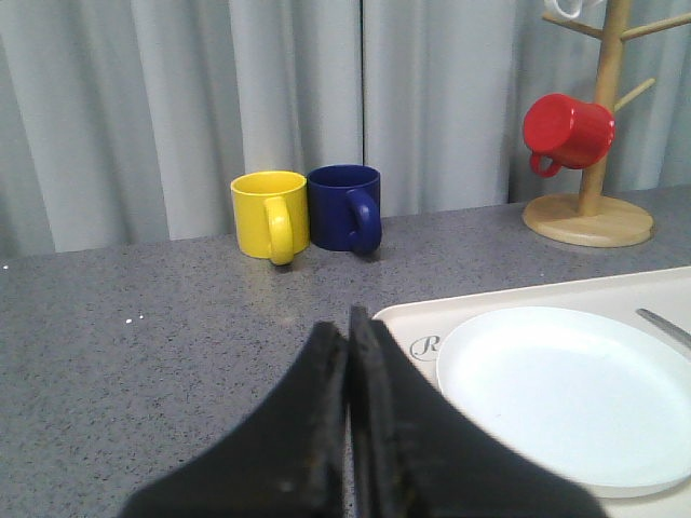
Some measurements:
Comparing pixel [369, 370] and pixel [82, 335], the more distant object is pixel [82, 335].
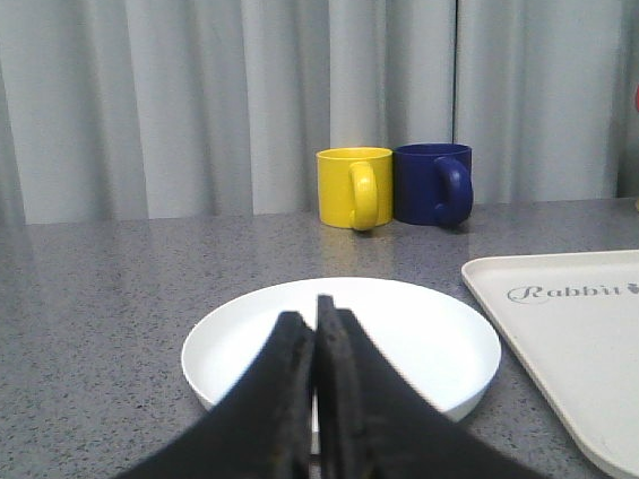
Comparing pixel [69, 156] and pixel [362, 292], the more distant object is pixel [69, 156].
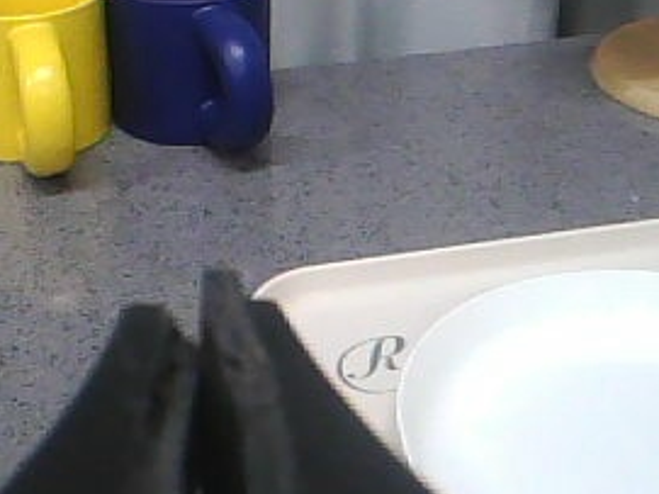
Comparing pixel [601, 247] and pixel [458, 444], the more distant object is pixel [601, 247].
